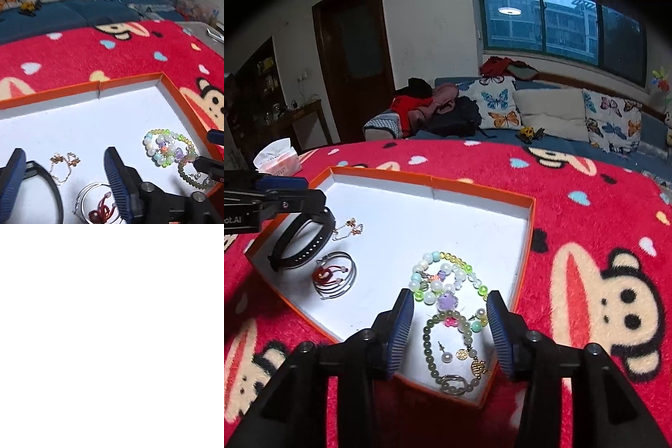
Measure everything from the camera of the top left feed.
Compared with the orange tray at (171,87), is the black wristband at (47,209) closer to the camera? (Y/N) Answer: Y.
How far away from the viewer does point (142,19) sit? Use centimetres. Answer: 142.9 centimetres.
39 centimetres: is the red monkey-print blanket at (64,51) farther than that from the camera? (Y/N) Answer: N.
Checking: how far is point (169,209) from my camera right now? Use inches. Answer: 2.7 inches.
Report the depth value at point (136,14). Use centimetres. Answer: 140.7 centimetres.
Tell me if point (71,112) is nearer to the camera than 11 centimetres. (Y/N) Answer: N.
